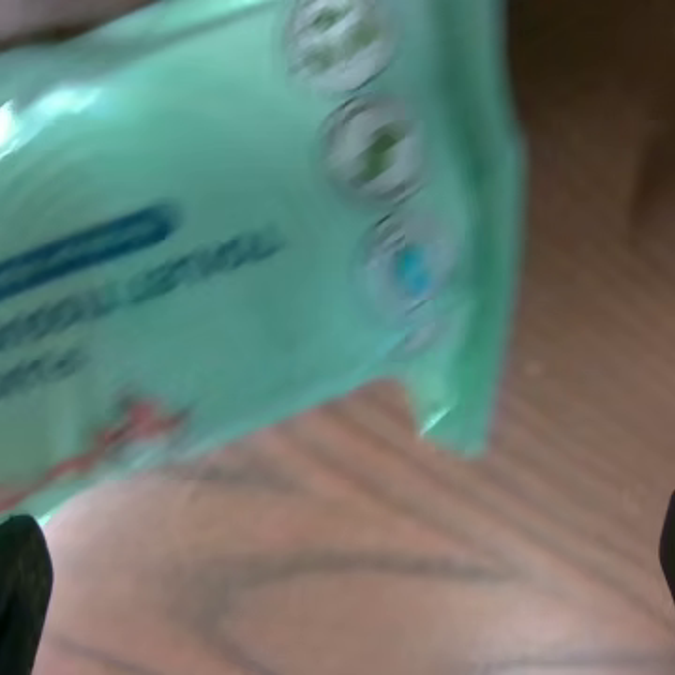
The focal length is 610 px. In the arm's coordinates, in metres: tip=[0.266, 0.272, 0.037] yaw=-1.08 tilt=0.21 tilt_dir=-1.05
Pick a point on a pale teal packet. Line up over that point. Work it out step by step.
Pale teal packet: pixel (201, 240)
Where the gripper would land: (297, 409)
Offset right in the picture ≈ -0.017 m
Offset up in the picture ≈ 0.040 m
Picture right, in the arm's axes = (cos(yaw), sin(yaw)) = (cos(-1.08), sin(-1.08)) = (0.471, -0.882)
Picture up, in the arm's axes = (-sin(yaw), cos(yaw)) = (0.882, 0.471)
Move = offset right × picture right + offset up × picture up = -0.017 × (0.471, -0.882) + 0.040 × (0.882, 0.471) = (0.027, 0.034) m
New position = tip + move = (0.266, 0.272) + (0.027, 0.034) = (0.293, 0.306) m
Distance to move = √(0.027² + 0.034²) = 0.043 m
Lined up already (within 0.02 m)? 0.043 ≥ 0.02, so no
